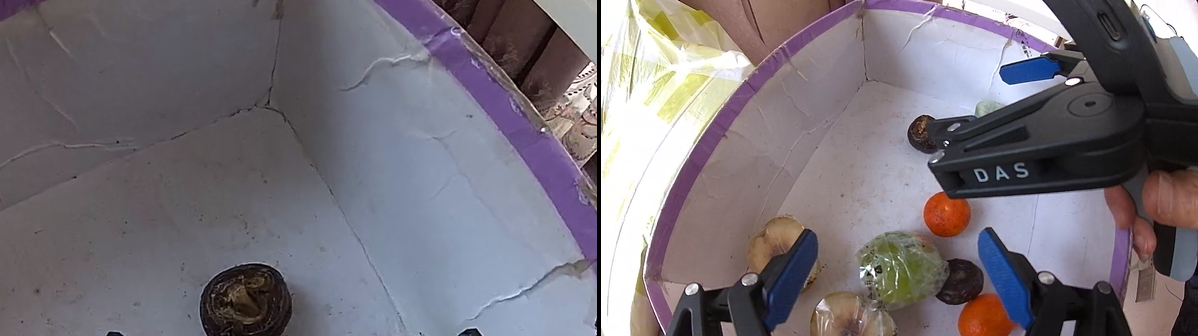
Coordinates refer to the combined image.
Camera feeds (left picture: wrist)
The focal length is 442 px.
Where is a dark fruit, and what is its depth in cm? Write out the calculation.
Pixel: (245, 309)
Endpoints: (203, 329), (287, 287)
Size in the image = √((287 - 203)² + (329 - 287)²) = 94 px
Real size ≈ 3.9 cm
Depth = focal length × real size / size in the image = 442 × 3.9 / 94 = 18.3 cm
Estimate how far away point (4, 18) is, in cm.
12.3
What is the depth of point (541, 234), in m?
0.120
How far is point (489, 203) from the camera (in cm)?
13.6
